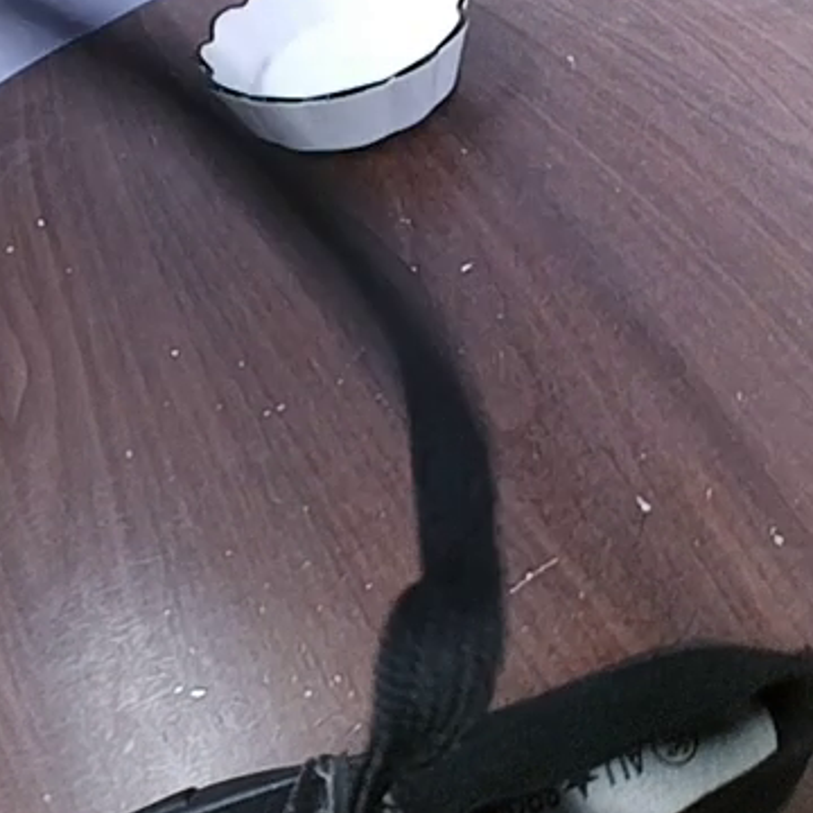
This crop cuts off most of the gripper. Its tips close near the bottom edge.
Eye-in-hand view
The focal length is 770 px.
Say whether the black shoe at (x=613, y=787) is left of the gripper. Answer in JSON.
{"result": false}
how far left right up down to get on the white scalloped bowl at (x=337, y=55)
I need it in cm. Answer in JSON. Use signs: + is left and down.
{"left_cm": 0.7, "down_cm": -9.0}
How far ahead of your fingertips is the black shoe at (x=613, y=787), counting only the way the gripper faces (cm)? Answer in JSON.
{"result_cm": 4.8}
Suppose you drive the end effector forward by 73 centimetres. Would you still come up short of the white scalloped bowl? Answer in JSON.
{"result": false}
